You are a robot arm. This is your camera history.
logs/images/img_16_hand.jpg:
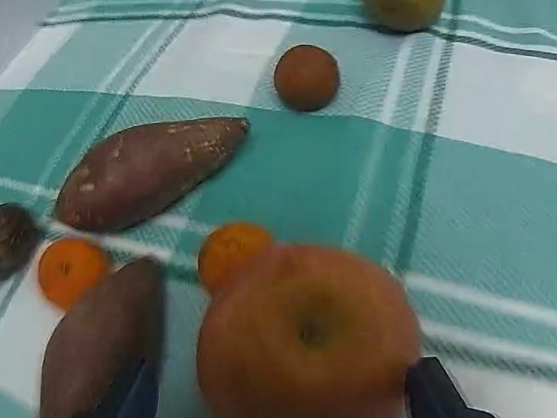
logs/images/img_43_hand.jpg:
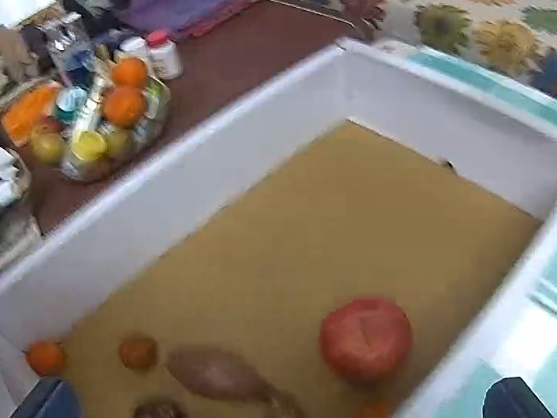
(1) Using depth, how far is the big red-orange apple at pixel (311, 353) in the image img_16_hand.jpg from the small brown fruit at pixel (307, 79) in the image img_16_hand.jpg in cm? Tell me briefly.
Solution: Just about 14.2 centimetres.
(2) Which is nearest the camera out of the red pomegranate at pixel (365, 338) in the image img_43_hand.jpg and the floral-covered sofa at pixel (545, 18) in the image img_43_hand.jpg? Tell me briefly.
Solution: Should be the red pomegranate.
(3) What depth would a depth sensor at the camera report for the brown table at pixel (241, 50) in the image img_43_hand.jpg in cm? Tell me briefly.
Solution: Estimated at 88.4 centimetres.
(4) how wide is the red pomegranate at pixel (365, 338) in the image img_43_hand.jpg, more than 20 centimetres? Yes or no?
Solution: No.
